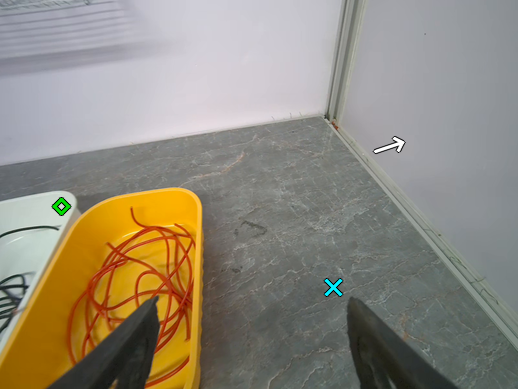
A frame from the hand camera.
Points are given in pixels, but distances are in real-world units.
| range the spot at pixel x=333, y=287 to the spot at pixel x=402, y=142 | 28.8 centimeters |
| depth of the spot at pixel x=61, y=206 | 31.5 centimeters |
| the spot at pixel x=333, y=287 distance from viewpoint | 27.0 centimeters |
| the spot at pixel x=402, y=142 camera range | 40.1 centimeters |
